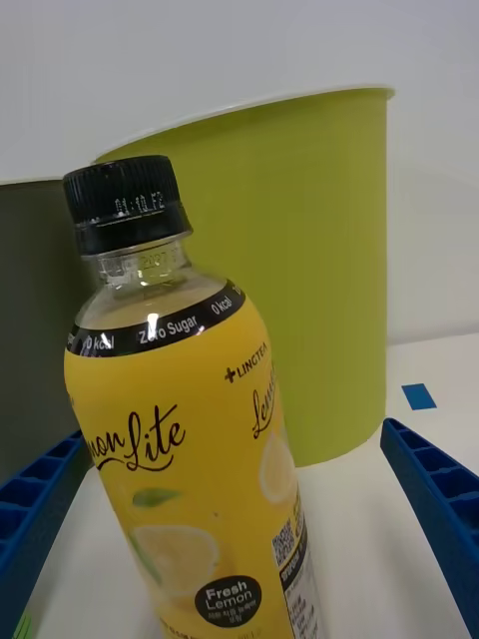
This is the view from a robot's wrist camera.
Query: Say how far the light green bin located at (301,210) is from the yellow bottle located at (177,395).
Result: The direct distance between the light green bin located at (301,210) and the yellow bottle located at (177,395) works out to 14.7 cm.
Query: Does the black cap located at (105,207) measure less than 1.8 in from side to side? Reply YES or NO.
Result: YES
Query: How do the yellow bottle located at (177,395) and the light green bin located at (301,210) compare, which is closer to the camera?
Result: Comparing how far the yellow bottle located at (177,395) and the light green bin located at (301,210) are from the camera, the nearer is the yellow bottle.
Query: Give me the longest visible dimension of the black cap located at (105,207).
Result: In the real world, the longest dimension of the black cap located at (105,207) is about 2.8 cm.
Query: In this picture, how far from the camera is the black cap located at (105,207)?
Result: The estimated depth of the black cap located at (105,207) from the camera is 9.5 cm.
